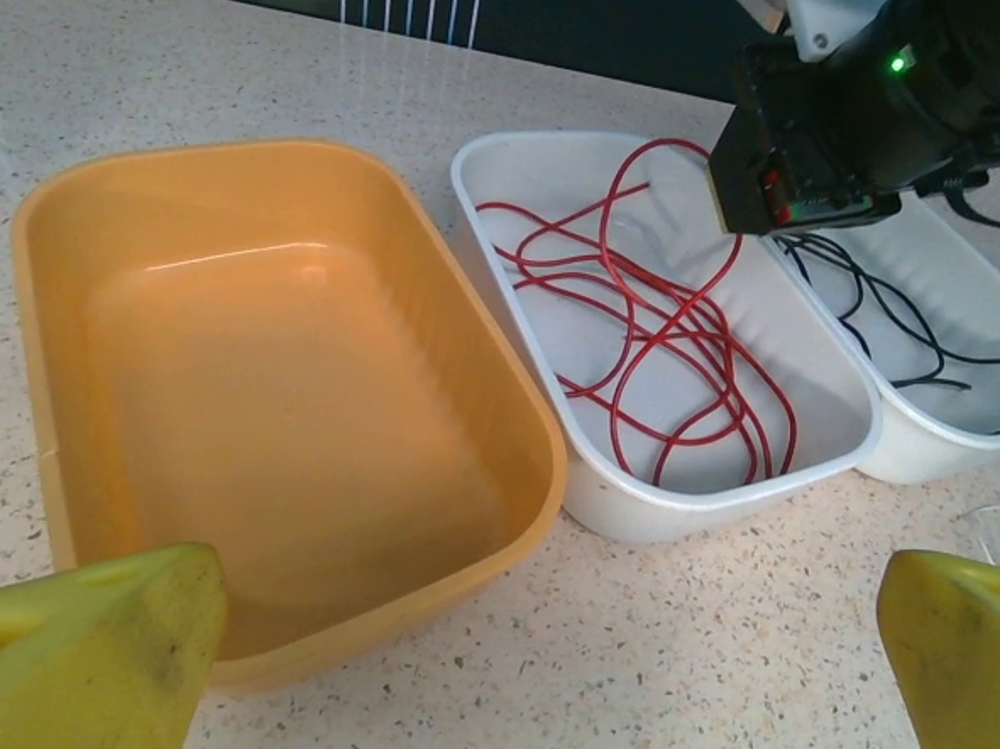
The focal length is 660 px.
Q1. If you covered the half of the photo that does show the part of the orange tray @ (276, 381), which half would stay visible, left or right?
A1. right

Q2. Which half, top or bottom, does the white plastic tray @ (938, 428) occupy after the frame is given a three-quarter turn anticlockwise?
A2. bottom

